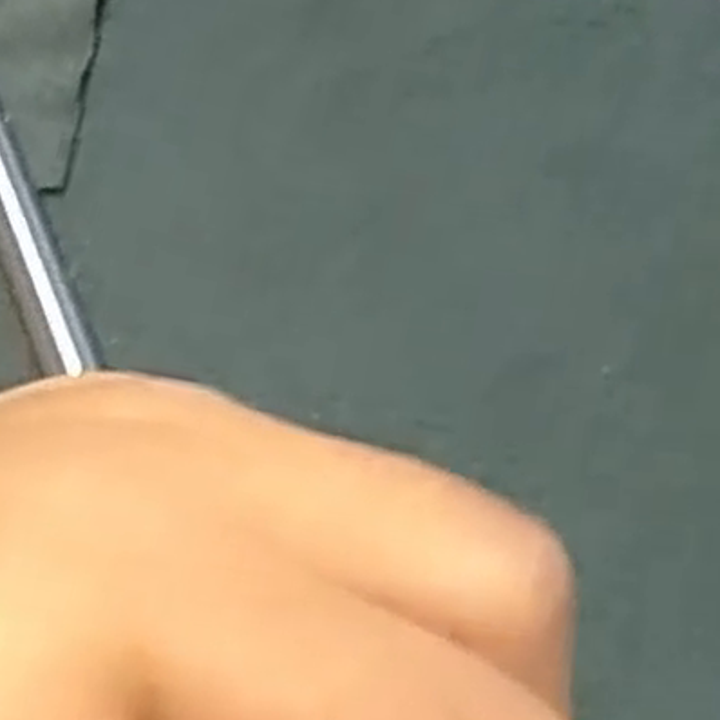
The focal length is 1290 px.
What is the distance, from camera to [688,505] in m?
0.157

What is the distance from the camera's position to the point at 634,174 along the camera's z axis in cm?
17.7

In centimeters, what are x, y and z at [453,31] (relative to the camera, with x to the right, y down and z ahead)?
(1.4, -5.0, 19.1)

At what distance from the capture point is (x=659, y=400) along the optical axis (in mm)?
164

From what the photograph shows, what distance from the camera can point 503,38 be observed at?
0.621 ft

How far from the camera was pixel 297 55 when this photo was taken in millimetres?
192

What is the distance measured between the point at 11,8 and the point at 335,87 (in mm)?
54

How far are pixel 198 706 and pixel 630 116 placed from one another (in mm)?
111

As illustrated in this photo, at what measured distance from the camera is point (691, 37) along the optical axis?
183mm

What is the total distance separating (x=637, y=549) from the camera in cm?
15.5

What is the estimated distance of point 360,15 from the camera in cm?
19.4

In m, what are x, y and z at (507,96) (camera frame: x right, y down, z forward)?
(0.021, -0.038, 0.185)

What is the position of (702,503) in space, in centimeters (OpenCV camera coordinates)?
(4.1, 1.7, 15.7)

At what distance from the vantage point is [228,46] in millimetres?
194

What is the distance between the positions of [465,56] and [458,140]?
15 mm
